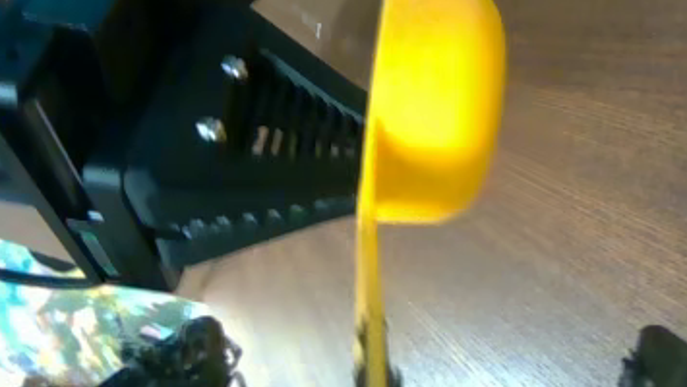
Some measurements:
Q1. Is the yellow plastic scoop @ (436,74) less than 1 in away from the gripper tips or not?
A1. No

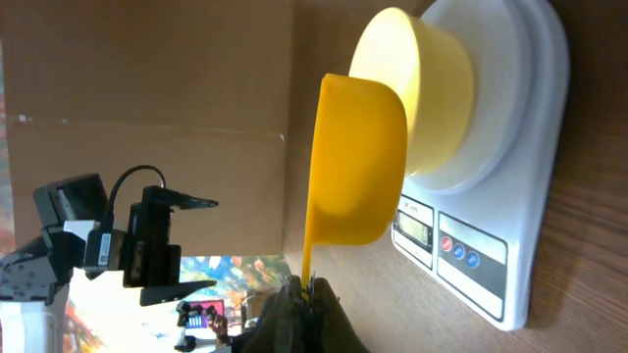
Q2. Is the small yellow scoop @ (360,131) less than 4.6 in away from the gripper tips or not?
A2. Yes

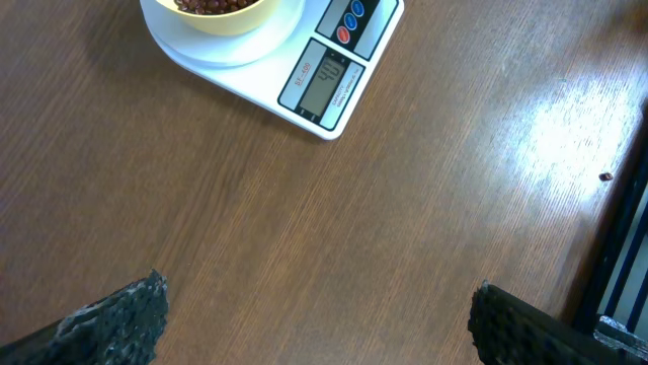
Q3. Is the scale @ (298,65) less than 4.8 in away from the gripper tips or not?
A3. No

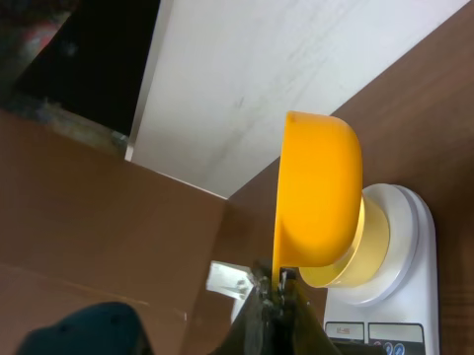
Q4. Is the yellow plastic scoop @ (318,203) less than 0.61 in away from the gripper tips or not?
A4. No

